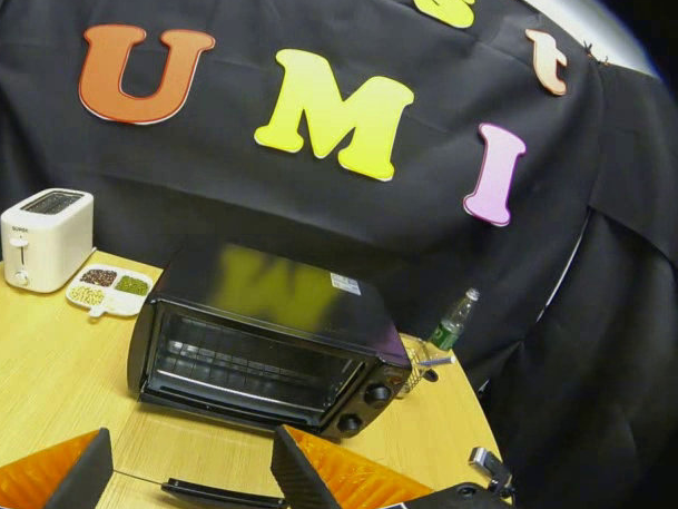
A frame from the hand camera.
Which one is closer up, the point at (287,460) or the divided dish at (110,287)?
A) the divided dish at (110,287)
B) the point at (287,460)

B

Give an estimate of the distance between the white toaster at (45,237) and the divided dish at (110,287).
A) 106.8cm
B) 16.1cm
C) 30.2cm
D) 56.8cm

B

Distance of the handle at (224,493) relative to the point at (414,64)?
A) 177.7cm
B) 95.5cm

B

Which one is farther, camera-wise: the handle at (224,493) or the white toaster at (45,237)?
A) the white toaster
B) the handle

A

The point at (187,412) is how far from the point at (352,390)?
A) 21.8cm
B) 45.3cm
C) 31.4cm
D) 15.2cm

A

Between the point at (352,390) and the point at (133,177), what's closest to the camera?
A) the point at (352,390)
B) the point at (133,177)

A

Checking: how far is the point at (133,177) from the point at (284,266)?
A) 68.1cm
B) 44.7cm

B

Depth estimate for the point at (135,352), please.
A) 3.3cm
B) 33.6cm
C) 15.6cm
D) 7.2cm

B

